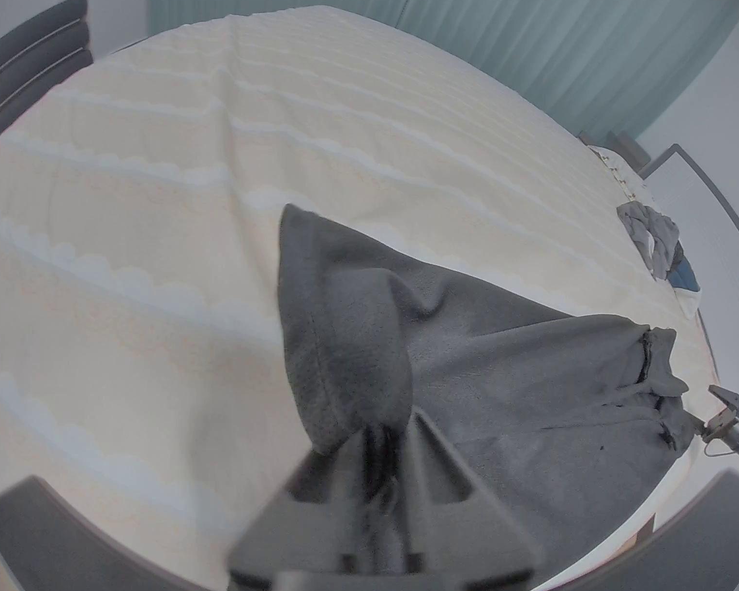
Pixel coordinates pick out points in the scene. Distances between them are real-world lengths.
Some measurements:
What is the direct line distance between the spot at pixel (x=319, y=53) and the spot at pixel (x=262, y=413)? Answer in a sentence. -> The 3D distance between the spot at pixel (x=319, y=53) and the spot at pixel (x=262, y=413) comes to 0.470 meters.
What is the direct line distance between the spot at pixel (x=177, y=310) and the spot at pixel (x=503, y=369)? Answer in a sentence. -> The 3D distance between the spot at pixel (x=177, y=310) and the spot at pixel (x=503, y=369) comes to 0.175 meters.
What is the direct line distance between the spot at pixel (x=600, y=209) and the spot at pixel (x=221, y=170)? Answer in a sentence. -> The 3D distance between the spot at pixel (x=600, y=209) and the spot at pixel (x=221, y=170) comes to 0.684 meters.
